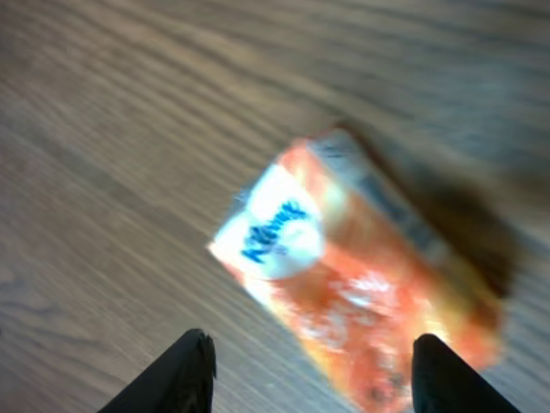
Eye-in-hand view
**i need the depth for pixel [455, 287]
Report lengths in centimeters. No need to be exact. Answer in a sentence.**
The z-distance from the camera to pixel [455, 287] is 10 centimeters.

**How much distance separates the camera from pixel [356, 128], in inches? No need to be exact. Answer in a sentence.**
The camera sees pixel [356, 128] at a depth of 5 inches.

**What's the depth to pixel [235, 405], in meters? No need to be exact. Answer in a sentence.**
The distance from the camera to pixel [235, 405] is 0.19 meters.

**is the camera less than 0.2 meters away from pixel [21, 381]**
No.

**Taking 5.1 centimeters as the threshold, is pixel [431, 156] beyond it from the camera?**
Yes.

